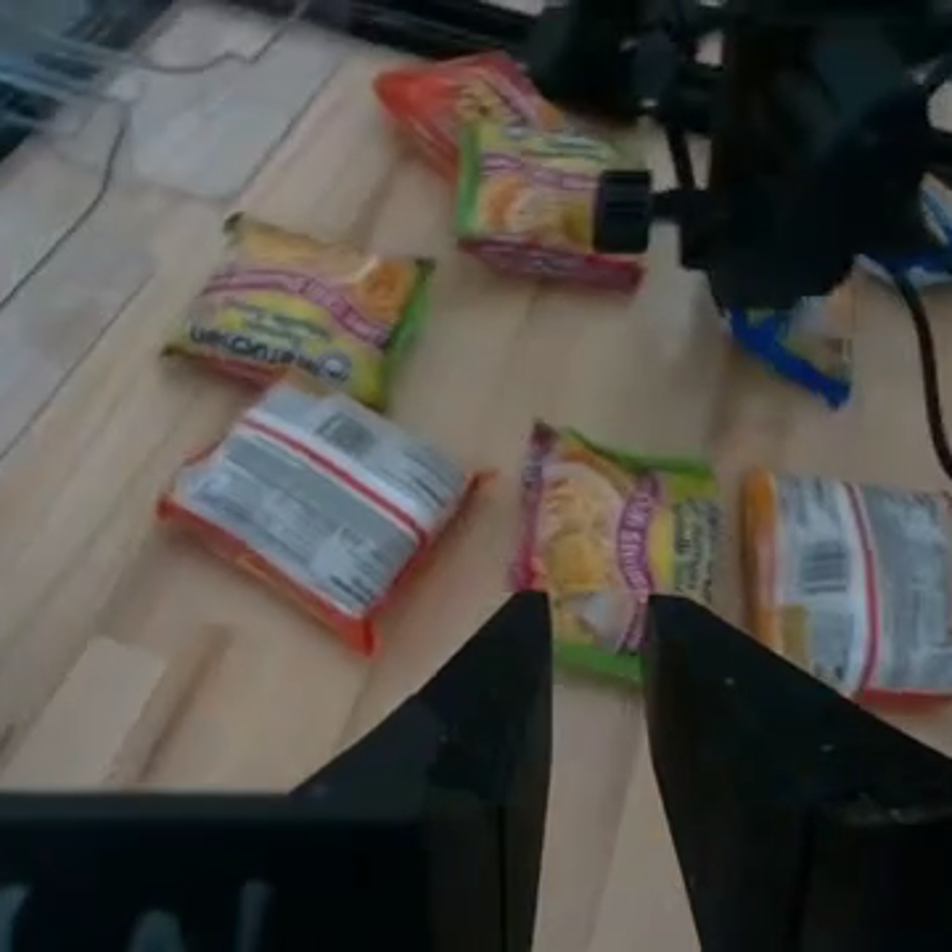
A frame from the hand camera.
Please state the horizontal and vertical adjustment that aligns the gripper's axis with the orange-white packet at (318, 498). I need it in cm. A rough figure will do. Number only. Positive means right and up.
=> (-12, -10)
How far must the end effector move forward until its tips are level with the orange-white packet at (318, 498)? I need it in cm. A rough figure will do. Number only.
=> 31
